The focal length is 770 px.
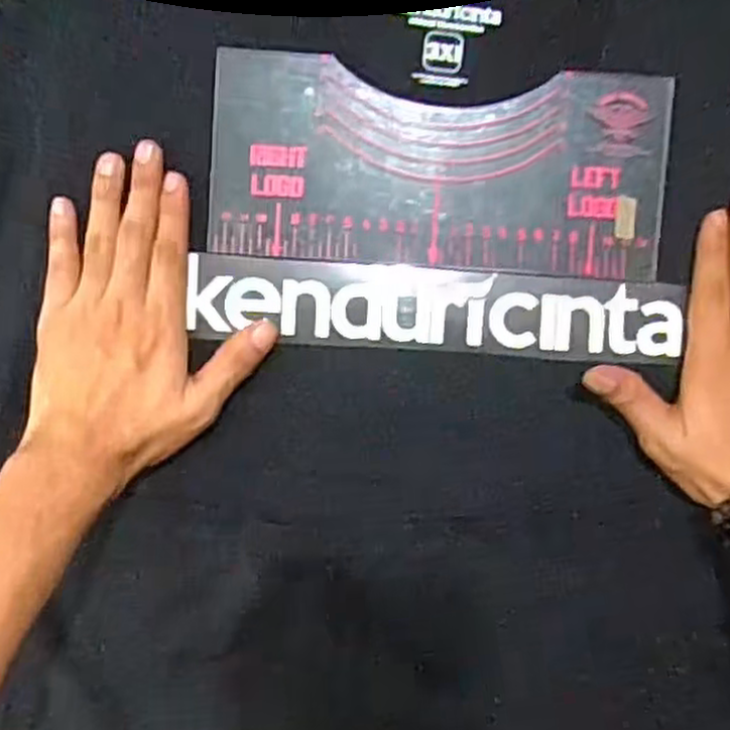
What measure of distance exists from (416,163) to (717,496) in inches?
9.83

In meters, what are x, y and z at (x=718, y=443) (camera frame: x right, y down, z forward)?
(0.193, 0.043, 0.423)

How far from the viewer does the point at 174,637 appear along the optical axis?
463mm

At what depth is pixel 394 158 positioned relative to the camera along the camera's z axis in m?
0.441

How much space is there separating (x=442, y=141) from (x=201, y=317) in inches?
6.74

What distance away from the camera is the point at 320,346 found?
17.81 inches

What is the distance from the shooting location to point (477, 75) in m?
0.445

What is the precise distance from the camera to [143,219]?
433 millimetres

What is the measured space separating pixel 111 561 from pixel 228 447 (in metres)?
0.100

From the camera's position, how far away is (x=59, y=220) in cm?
43.9

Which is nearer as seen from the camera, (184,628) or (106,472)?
(106,472)

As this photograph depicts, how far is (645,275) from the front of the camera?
0.450 metres

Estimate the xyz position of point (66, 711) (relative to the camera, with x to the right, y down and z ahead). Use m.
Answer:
(-0.177, 0.205, 0.457)

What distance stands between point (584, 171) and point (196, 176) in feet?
0.729

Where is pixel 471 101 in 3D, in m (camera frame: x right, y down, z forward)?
(0.061, -0.152, 0.447)

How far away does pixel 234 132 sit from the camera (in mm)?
441

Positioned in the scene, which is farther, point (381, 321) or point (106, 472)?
point (381, 321)

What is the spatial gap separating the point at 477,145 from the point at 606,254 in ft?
0.320

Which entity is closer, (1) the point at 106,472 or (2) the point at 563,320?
(1) the point at 106,472

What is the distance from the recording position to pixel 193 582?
464 mm

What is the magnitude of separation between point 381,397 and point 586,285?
0.446 feet
